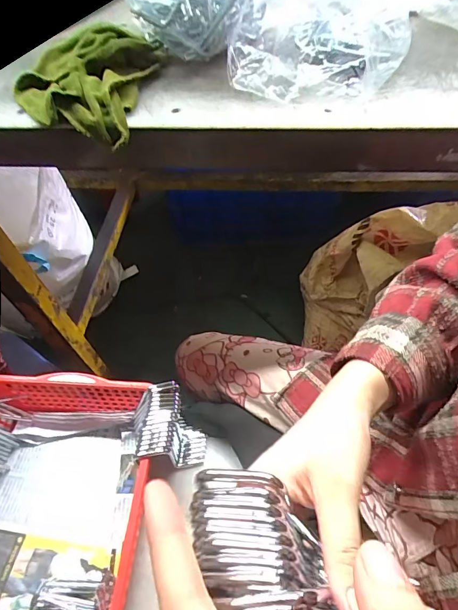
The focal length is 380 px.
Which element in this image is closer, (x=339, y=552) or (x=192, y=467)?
(x=339, y=552)

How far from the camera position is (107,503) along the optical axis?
521mm

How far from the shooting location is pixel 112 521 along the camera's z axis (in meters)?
0.503

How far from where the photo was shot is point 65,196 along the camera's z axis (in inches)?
36.85

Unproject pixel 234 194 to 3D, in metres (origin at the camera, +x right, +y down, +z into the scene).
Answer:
(0.018, -0.362, 1.270)

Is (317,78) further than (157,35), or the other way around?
(157,35)

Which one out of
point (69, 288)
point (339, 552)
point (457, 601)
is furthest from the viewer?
point (69, 288)

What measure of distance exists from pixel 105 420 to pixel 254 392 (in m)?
0.232

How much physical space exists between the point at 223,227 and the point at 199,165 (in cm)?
97.7

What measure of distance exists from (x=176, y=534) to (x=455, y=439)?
0.640 feet

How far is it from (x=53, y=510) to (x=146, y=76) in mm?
576

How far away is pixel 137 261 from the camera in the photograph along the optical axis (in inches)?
57.58

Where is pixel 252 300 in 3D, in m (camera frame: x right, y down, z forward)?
(0.081, -0.014, 1.319)

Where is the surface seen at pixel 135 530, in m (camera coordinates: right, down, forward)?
(-0.119, 0.288, 0.486)

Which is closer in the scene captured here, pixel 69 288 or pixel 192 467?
pixel 192 467

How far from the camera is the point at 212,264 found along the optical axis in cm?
156.4

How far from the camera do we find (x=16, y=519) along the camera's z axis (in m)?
0.518

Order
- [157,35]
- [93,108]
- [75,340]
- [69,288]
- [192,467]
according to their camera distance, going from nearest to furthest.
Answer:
[93,108] → [157,35] → [192,467] → [75,340] → [69,288]

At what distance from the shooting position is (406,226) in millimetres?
967

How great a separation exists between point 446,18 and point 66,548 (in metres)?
0.850

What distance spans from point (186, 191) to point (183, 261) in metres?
0.323

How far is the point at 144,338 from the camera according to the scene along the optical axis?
1441 mm

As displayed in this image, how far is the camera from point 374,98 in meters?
0.408
